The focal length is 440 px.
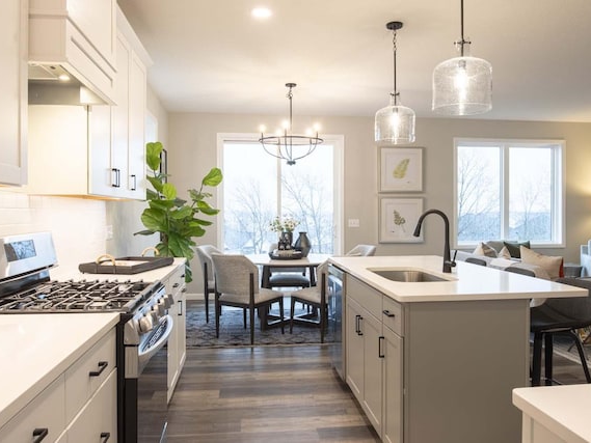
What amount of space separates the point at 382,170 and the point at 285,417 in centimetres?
457

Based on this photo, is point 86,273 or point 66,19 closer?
point 66,19

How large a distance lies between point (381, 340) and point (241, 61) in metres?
3.09

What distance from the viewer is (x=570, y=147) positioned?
6.91m

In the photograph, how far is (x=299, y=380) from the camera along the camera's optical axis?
10.8ft

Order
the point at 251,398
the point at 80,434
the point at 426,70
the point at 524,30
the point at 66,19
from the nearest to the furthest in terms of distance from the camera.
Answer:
the point at 80,434, the point at 66,19, the point at 251,398, the point at 524,30, the point at 426,70

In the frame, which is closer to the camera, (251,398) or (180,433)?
(180,433)

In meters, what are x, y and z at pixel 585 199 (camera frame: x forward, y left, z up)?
(6.97, -4.63, 0.35)

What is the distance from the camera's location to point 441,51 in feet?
12.9

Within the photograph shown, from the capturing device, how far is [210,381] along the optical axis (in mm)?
3278

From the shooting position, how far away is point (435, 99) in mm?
2585

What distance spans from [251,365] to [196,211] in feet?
4.43

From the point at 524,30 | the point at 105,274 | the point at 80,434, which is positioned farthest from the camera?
the point at 524,30

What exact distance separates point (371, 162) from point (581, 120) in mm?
3393

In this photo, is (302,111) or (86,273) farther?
(302,111)

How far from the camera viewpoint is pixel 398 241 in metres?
6.61

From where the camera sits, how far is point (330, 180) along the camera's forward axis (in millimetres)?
6724

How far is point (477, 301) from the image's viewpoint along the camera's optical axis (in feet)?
6.41

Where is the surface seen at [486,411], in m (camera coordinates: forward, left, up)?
(1.95, -0.85, -0.84)

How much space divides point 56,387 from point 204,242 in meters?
5.37

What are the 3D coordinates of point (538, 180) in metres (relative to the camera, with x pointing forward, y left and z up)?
(7.02, -3.91, 0.67)

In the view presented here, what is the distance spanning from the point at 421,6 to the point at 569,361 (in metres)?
3.04

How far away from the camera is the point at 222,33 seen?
3.59m
